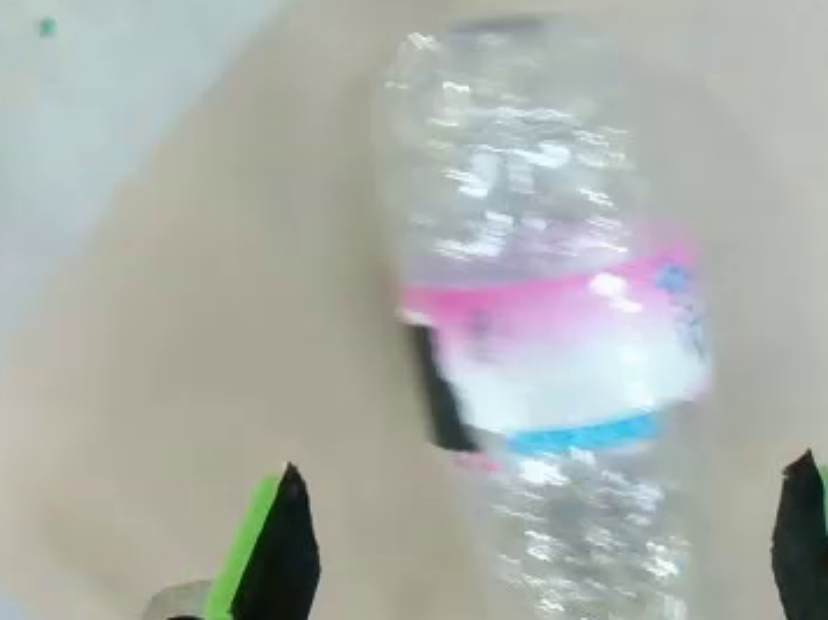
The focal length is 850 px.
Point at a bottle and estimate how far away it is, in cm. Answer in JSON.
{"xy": [551, 315], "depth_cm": 14.3}
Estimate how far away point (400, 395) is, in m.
0.197
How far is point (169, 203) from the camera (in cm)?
18.5
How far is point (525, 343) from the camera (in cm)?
14.4
